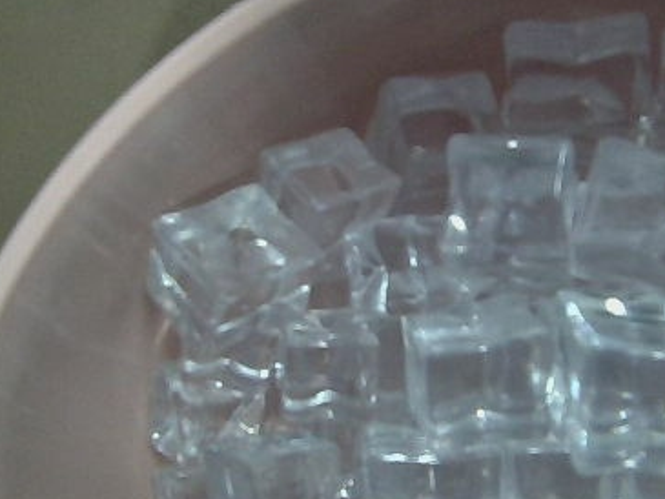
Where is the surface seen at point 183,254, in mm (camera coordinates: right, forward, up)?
(-27, 154, -1)

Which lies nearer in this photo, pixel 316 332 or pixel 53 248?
pixel 53 248

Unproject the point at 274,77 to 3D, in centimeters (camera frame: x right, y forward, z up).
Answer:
(-0.9, 12.9, 2.6)

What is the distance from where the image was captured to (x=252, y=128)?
5.87 inches

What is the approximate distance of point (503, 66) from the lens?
0.501 feet

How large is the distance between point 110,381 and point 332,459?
4.6 centimetres

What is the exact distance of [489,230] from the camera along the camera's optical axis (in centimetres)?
14.6

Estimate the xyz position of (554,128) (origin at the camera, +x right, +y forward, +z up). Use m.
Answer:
(0.039, 0.146, 0.021)

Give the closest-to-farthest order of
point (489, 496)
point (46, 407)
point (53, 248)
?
point (53, 248)
point (46, 407)
point (489, 496)

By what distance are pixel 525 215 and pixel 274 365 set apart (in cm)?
5.7

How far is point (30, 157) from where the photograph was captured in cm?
20.5

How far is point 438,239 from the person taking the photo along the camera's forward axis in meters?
0.148

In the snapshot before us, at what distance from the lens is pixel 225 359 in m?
0.166

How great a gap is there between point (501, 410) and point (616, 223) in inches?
1.58

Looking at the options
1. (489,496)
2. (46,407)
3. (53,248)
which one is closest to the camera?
(53,248)

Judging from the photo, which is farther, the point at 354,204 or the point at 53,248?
the point at 354,204

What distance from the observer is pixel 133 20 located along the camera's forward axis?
0.200m

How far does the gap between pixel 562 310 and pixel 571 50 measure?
4.5 cm

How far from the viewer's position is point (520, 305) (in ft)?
0.492

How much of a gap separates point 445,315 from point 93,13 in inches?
4.46

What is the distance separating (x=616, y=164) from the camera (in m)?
0.144

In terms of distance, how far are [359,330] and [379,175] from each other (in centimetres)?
3.0

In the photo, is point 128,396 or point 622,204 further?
point 128,396
